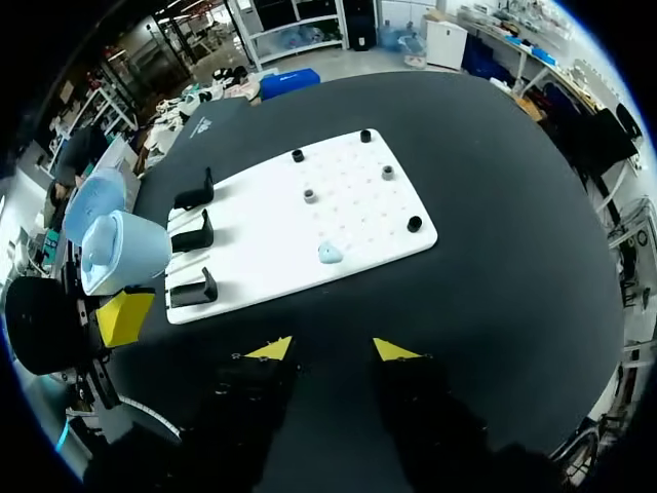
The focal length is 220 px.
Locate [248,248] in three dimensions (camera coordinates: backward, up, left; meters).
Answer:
(-0.200, 0.010, 0.082)

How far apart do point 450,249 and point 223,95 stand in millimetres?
1029

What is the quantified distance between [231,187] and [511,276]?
323 mm

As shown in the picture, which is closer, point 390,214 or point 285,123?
point 390,214

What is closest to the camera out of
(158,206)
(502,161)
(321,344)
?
(321,344)

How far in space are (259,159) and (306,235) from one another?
13.9 cm

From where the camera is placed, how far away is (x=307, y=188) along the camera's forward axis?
210mm

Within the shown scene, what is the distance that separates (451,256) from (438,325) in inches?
2.49

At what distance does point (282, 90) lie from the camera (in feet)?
3.068

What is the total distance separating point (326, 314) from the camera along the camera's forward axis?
178mm

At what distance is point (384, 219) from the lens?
0.189 meters

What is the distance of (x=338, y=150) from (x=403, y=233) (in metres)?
0.121

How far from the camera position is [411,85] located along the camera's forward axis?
269 millimetres

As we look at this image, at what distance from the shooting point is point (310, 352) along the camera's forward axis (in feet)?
0.558

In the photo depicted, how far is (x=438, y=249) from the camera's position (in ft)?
0.594

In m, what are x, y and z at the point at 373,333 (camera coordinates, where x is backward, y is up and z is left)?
(-0.168, -0.062, -0.033)

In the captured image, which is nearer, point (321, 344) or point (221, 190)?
point (321, 344)

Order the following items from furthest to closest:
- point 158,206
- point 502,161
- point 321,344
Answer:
point 158,206, point 502,161, point 321,344

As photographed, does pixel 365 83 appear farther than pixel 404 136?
Yes

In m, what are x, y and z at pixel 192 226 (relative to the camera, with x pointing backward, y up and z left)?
(-0.222, 0.038, 0.171)

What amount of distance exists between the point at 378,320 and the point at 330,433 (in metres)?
0.114

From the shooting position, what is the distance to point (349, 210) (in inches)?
7.71

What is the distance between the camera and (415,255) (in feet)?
0.601
